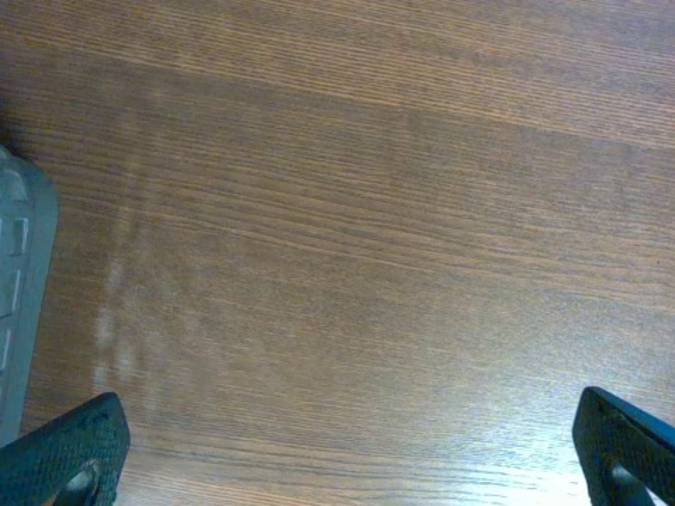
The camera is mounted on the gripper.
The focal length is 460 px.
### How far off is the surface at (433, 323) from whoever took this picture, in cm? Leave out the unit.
31.1

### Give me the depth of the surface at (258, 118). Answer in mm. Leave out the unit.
308

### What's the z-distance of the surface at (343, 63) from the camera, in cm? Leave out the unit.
30.2

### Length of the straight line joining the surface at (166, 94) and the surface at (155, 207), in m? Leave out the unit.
0.076

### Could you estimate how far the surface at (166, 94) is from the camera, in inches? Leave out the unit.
12.2

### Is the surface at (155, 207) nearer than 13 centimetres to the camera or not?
Nope

